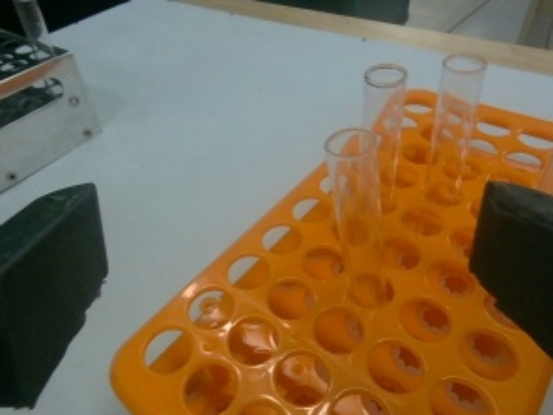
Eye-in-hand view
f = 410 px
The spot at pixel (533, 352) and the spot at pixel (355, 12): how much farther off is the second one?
1457 mm
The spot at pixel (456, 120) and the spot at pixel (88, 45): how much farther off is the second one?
344 mm
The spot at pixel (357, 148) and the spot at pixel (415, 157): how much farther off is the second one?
98 mm
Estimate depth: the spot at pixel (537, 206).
77 mm
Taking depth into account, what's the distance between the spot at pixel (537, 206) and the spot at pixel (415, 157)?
151 mm
